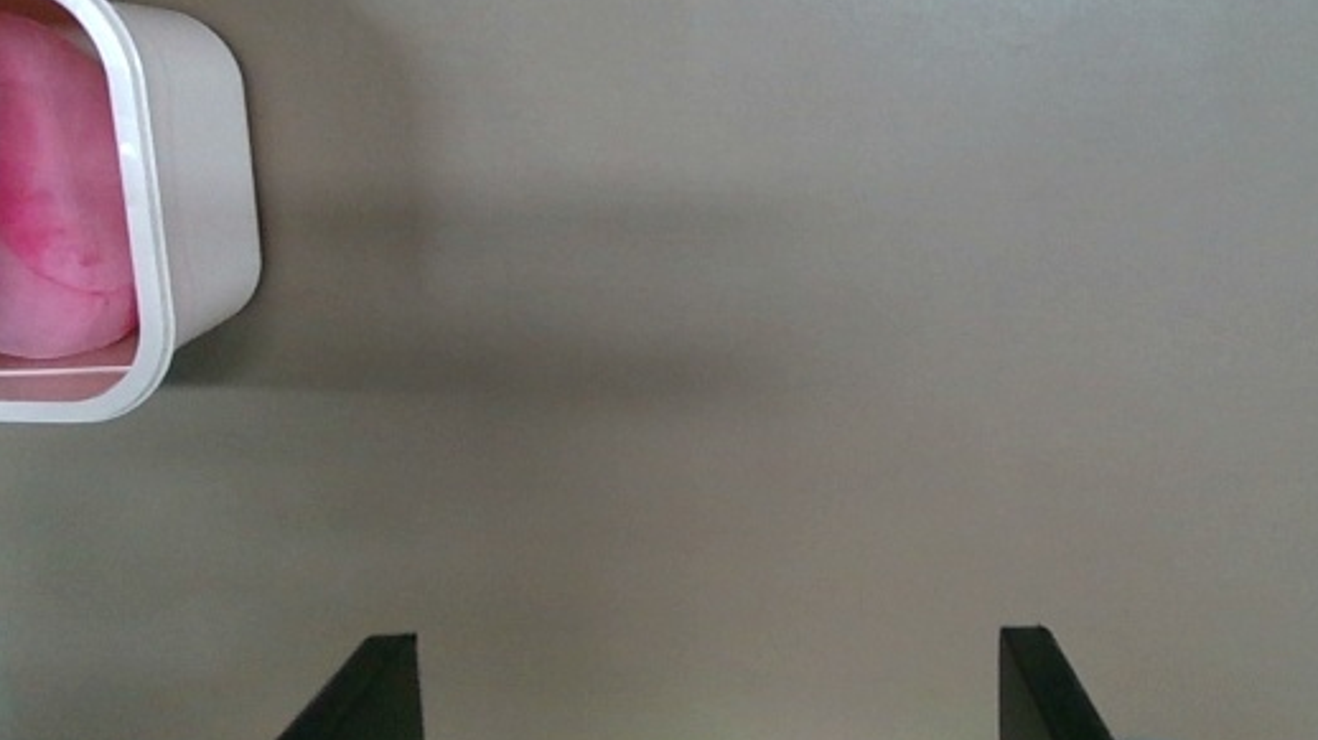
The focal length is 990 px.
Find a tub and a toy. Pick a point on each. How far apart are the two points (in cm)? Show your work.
Tub: at (199, 184), depth ≈ 54.0 cm
Toy: at (47, 194), depth ≈ 50.7 cm
Offset across the image ≈ 6.1 cm
Depth offset = 54.0 - 50.7 = 3.3 cm
Total distance = √(offset across the image² + depth offset²) = √(6.1² + 3.3²) = 6.9 cm
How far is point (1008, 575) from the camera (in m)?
0.656
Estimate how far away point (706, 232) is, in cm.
61.6
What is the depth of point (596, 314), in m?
0.633
